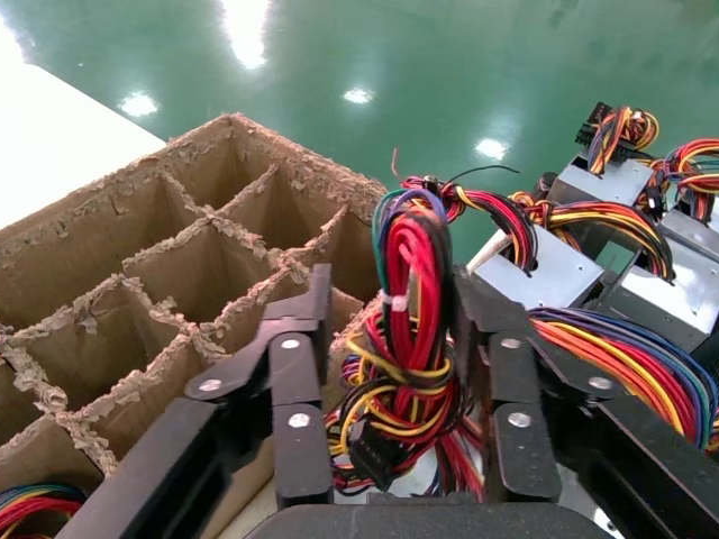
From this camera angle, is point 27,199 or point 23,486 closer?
point 23,486

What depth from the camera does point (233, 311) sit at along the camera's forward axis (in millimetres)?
363

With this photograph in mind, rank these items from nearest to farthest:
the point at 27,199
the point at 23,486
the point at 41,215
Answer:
the point at 23,486, the point at 41,215, the point at 27,199

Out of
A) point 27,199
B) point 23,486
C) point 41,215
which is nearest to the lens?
point 23,486

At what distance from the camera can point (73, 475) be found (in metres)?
0.325

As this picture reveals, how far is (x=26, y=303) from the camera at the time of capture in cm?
40.6

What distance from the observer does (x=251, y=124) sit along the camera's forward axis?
482 mm

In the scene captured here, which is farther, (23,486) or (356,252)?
(356,252)

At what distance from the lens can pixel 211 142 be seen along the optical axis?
0.483 metres

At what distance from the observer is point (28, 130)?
0.893 m

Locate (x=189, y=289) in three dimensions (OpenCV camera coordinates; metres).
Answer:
(-0.153, 0.018, 0.441)

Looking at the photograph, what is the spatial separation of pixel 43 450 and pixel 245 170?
0.315 m

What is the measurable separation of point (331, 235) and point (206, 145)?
16.3 centimetres

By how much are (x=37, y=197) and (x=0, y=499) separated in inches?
25.15

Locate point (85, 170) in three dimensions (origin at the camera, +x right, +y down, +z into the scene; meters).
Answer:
(-0.470, -0.171, 0.838)

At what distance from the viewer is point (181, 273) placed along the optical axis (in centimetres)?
42.4

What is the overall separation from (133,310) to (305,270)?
14.4cm

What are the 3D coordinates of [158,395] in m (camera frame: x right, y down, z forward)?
(-0.139, 0.088, 0.337)

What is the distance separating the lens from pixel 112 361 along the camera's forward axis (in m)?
0.409

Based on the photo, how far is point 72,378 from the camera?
1.253 feet

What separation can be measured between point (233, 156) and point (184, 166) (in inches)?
2.26

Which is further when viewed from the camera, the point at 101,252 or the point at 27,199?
the point at 27,199

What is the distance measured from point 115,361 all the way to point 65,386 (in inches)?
1.66
